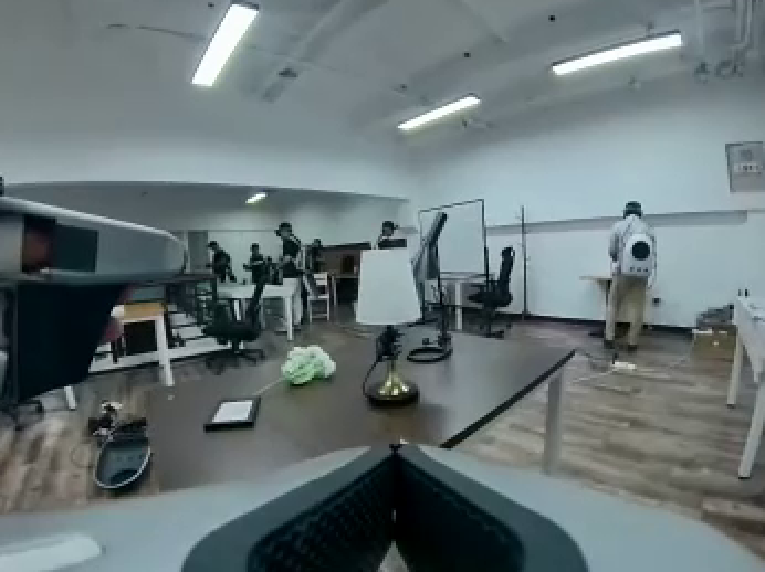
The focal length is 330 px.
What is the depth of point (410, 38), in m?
2.950
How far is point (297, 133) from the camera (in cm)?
422.1
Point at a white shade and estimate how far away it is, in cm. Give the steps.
Pixel: (385, 279)
Endpoints: (388, 250), (388, 323)
Size in pixels = 323 - 250 = 73 px
Real size ≈ 16.1 cm
Distance = focal length * real size / size in pixels = 330 * 16.1 / 73 = 72.8 cm
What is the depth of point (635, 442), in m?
1.509
